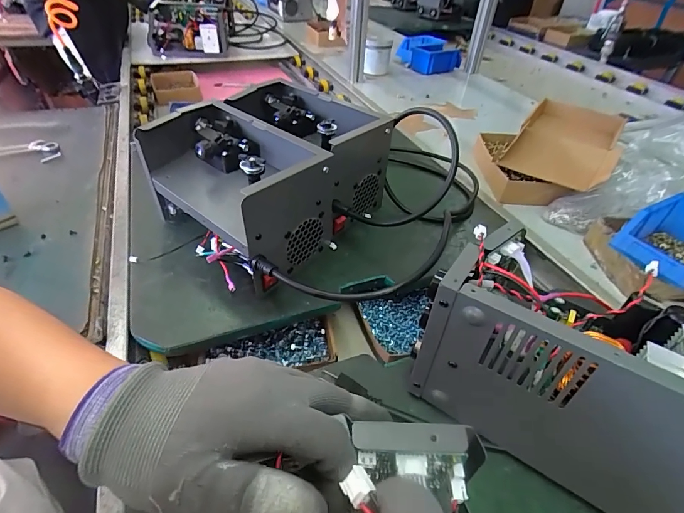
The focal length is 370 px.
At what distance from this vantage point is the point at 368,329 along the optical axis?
53.1 cm

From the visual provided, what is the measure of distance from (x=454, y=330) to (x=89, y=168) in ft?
2.490

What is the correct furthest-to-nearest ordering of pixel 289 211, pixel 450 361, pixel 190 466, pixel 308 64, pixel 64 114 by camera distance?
pixel 308 64 > pixel 64 114 > pixel 289 211 > pixel 450 361 > pixel 190 466

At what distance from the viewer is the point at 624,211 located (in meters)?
0.636

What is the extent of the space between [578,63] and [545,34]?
0.277 meters

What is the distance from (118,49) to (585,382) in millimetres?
1681

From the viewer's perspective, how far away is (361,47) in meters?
1.198

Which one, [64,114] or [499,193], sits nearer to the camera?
[499,193]

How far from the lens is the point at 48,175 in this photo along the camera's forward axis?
0.701m

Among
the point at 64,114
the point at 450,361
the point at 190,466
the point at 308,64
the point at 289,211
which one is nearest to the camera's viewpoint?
the point at 190,466

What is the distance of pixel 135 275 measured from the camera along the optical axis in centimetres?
51.1

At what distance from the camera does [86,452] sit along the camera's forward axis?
0.184 meters

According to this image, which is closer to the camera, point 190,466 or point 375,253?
point 190,466

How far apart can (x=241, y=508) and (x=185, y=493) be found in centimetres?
2.6

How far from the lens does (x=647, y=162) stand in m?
0.653

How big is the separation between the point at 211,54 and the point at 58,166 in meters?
0.782

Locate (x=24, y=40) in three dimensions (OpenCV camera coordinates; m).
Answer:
(-1.225, -0.833, 1.419)

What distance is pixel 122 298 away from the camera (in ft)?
1.570

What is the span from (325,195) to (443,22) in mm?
1933

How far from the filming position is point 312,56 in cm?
134.9

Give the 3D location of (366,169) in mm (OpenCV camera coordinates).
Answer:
(37, -134, 569)

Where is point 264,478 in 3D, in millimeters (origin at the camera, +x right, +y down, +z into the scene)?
(-36, 103, 170)

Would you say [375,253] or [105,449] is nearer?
[105,449]
